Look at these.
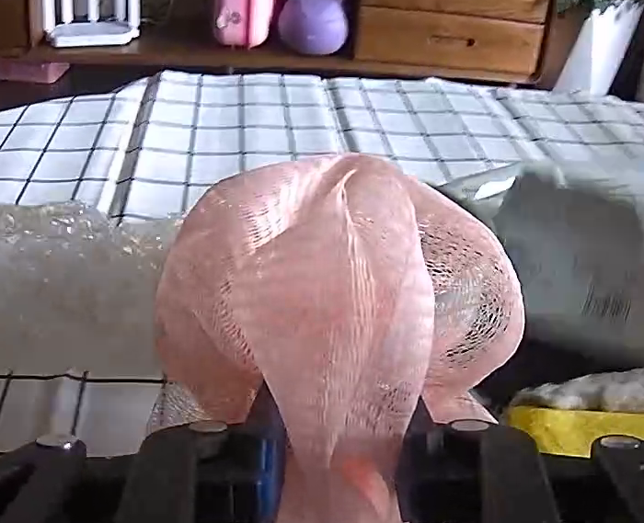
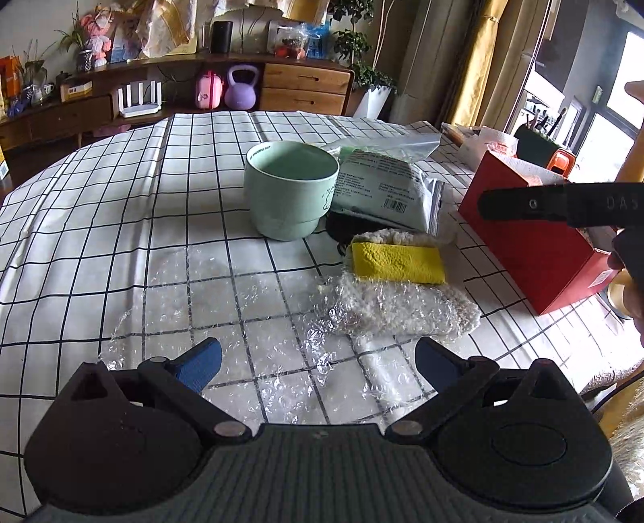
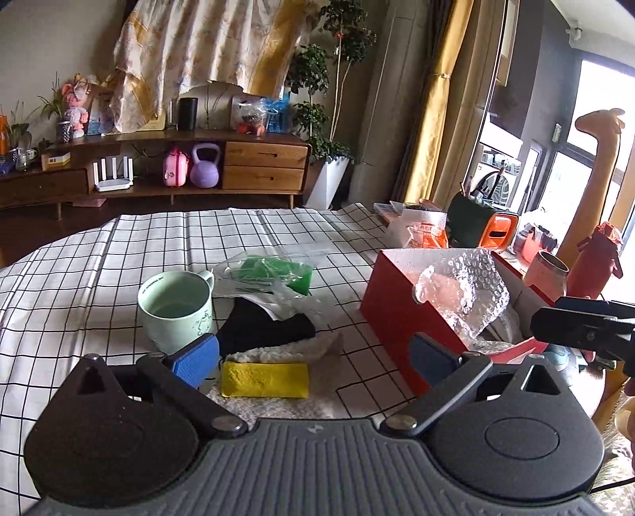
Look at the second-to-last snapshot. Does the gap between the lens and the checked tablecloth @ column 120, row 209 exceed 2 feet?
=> nope
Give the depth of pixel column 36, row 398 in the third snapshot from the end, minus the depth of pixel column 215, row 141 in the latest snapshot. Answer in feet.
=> -4.2
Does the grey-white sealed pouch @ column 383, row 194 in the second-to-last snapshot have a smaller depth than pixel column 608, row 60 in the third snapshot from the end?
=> yep
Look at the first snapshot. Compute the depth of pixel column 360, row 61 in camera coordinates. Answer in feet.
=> 5.7
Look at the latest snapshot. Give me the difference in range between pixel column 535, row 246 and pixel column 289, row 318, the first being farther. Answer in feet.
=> 6.0
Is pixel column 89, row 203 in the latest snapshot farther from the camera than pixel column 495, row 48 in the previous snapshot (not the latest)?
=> yep
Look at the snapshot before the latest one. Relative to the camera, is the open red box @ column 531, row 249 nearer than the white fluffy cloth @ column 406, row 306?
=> nope
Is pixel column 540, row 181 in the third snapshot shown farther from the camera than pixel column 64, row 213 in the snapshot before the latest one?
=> yep
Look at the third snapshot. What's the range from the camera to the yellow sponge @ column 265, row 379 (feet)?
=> 1.0
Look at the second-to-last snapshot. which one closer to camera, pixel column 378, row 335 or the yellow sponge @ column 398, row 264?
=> pixel column 378, row 335
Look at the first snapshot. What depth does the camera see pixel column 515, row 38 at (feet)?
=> 5.6
